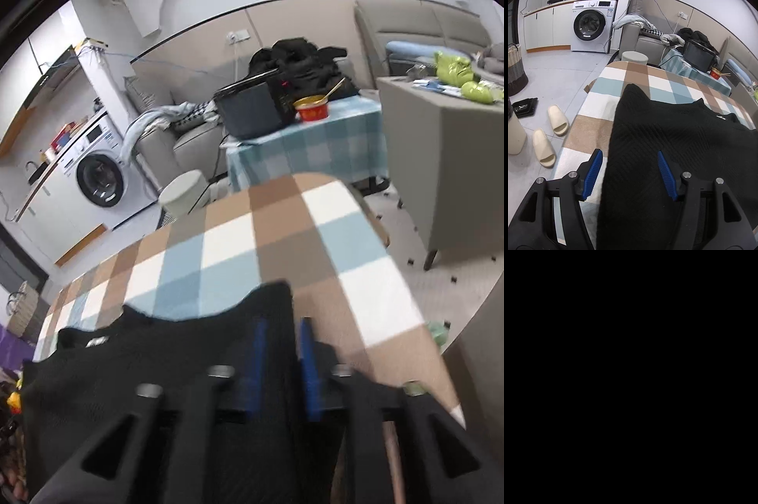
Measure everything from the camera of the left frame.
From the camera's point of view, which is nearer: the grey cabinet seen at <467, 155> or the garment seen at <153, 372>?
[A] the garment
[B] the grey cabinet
[A] the garment
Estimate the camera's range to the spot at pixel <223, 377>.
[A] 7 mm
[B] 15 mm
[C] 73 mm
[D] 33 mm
[C] 73 mm
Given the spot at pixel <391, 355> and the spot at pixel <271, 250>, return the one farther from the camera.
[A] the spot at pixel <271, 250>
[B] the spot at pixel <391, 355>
[A] the spot at pixel <271, 250>
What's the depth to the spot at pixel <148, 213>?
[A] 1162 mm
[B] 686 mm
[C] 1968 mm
[C] 1968 mm
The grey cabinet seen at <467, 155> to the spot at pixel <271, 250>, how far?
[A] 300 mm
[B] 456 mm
[B] 456 mm
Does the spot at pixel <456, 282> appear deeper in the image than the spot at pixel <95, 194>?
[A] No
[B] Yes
[A] No
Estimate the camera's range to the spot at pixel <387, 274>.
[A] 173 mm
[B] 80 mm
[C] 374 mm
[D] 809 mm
[A] 173 mm
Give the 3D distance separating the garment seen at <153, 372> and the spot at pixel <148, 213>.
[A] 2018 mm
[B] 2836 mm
[A] 2018 mm
